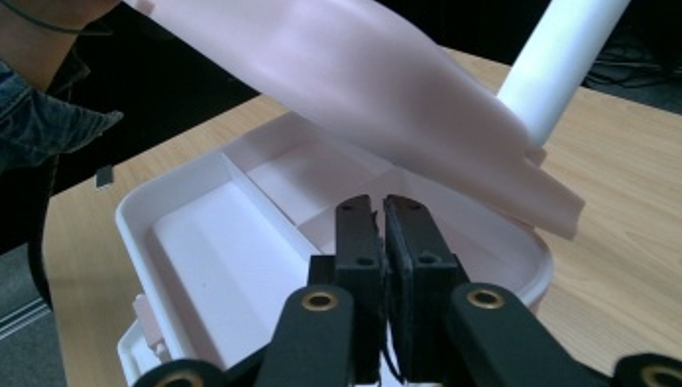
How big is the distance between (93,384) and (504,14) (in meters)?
1.74

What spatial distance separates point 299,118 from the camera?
0.32 m

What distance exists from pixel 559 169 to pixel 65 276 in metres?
0.49

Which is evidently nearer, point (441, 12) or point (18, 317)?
point (18, 317)

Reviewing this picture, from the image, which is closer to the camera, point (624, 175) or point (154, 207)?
point (154, 207)

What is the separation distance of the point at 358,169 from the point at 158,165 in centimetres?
35.8

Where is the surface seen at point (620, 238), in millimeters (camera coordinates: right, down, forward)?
(222, 36, 337)

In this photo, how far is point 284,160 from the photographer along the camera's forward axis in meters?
0.32

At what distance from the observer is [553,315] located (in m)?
0.30

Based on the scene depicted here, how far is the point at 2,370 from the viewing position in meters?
1.20

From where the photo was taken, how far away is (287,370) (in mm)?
51

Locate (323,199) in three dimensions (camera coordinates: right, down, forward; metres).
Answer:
(-0.011, 0.004, 0.278)

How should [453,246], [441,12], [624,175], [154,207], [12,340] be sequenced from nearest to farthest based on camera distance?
[453,246] < [154,207] < [624,175] < [12,340] < [441,12]

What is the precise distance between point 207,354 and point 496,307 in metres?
0.18

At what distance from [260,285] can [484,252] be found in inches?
4.70

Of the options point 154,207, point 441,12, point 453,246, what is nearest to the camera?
point 453,246

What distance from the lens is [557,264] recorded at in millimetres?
330

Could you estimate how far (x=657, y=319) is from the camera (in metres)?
0.28

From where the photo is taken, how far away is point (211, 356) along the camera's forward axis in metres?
0.20

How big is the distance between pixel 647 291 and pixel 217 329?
29.3cm

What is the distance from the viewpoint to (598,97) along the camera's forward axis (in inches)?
19.24

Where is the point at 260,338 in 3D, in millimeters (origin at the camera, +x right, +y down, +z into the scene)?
(-39, 71, 207)

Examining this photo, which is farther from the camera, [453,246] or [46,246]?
[46,246]
